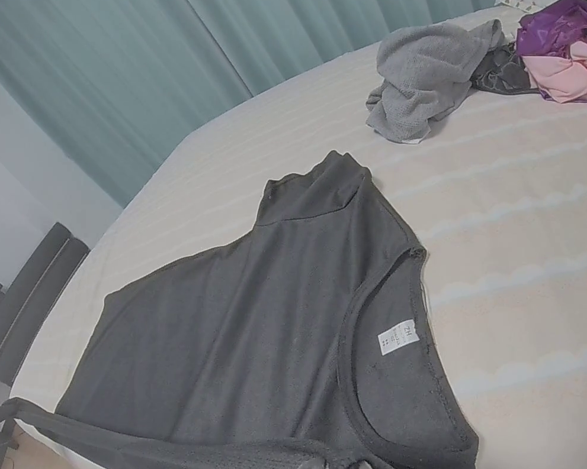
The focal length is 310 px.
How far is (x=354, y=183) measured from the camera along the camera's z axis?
37.1 cm

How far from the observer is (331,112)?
671 millimetres

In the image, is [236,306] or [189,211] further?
[189,211]

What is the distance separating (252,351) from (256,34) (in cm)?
166.7

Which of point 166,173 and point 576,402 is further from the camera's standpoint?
point 166,173

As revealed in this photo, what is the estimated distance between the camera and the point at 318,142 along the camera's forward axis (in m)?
0.572

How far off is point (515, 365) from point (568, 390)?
0.126ft

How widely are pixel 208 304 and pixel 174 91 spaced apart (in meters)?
1.813

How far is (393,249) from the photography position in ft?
0.926

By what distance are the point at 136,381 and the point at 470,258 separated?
0.408m

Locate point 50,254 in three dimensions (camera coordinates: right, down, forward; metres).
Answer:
(-1.814, 0.062, 1.993)

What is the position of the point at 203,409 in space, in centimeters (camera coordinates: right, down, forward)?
(-8.9, 16.1, 25.5)

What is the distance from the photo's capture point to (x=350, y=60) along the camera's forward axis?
3.433ft

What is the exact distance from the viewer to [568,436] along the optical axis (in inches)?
4.16

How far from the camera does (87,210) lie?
2.402 m

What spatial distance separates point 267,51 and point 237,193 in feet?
4.230

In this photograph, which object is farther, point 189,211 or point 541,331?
point 189,211

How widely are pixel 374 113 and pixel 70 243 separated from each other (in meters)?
2.515

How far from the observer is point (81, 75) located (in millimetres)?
1770

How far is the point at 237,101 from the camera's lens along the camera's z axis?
5.772ft

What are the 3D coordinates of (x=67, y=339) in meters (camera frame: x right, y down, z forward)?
(-0.552, 0.222, 0.621)

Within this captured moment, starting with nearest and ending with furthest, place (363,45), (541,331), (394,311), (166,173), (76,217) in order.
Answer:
(541,331) → (394,311) → (166,173) → (363,45) → (76,217)

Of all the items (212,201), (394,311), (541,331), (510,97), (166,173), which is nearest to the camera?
(541,331)
